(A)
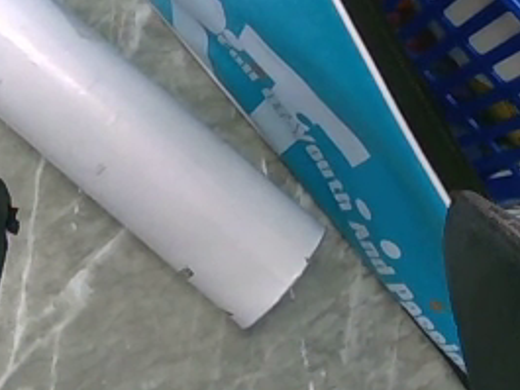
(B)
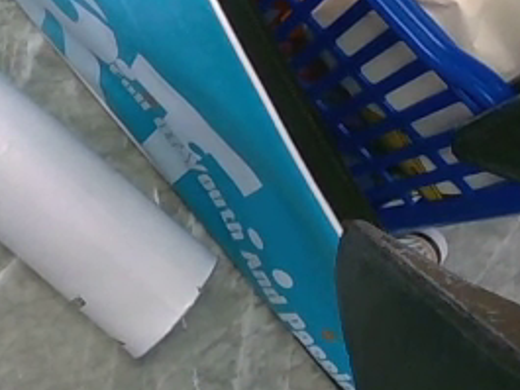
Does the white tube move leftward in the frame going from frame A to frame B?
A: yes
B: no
A: yes
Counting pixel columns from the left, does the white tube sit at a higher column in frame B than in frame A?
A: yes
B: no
B: no
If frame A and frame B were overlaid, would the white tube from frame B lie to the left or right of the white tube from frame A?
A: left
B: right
A: left
